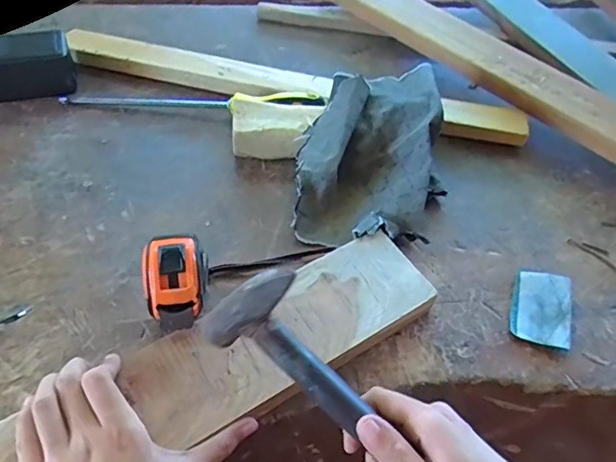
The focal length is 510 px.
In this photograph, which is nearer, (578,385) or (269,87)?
(578,385)

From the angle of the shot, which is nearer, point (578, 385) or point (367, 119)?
point (578, 385)

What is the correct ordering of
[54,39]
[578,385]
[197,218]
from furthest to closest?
1. [54,39]
2. [197,218]
3. [578,385]

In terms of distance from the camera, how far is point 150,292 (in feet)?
1.21

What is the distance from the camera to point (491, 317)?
43.9 centimetres

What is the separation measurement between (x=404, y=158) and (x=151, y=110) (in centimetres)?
28.1

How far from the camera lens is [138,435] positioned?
0.31 metres

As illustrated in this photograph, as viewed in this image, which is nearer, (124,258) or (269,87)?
(124,258)

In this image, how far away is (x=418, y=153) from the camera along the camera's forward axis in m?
0.49

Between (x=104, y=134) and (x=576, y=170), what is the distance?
1.664 feet

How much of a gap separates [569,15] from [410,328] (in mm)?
599

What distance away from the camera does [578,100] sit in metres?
0.56

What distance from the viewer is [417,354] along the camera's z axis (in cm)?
41.4

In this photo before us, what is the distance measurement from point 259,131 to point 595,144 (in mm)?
357

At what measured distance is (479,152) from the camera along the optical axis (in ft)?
1.85

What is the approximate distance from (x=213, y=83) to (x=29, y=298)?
0.992 feet

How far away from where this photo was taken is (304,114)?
518 mm

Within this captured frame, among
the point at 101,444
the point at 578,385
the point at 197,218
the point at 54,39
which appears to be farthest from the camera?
the point at 54,39

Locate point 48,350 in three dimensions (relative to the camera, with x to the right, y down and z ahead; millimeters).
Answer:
(-197, 90, 389)

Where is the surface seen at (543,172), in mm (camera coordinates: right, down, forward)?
(255, -63, 557)

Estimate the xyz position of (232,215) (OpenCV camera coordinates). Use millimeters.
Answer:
(-71, -15, 484)

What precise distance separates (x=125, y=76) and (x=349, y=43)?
0.29 meters

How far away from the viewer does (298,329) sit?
1.280ft
